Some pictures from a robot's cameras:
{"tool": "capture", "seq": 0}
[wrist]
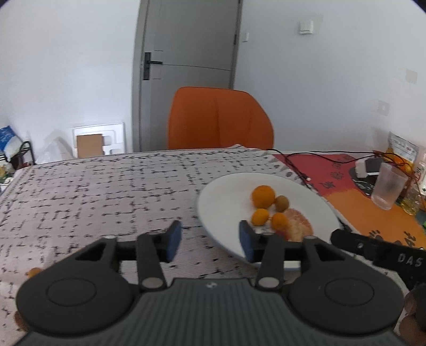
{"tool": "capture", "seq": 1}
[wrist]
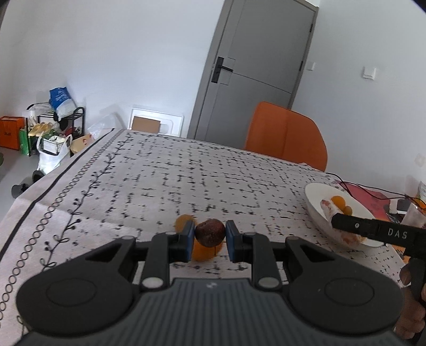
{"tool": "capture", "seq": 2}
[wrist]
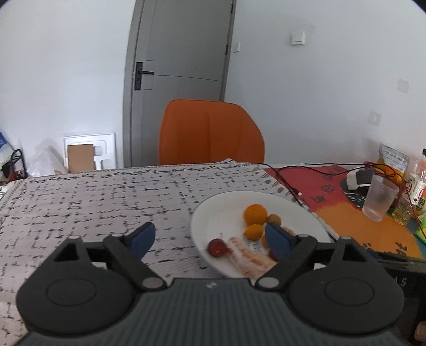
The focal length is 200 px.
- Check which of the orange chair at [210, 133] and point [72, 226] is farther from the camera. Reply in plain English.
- The orange chair at [210, 133] is more distant.
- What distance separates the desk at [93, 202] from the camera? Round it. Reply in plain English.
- Somewhere near 32 cm.
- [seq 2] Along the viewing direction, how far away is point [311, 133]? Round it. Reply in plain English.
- The depth is 92 cm.
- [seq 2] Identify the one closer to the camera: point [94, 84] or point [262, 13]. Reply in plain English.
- I'd say point [262, 13].
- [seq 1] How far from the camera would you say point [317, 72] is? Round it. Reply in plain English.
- It's about 134 cm away.
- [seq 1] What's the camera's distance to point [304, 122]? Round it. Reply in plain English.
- Roughly 88 cm from the viewpoint.
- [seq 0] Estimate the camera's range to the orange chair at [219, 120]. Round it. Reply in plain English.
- Close to 80 cm.
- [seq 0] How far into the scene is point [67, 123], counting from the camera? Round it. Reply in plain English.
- Looks like 129 cm.
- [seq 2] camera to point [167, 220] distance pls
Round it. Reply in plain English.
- Roughly 30 cm.
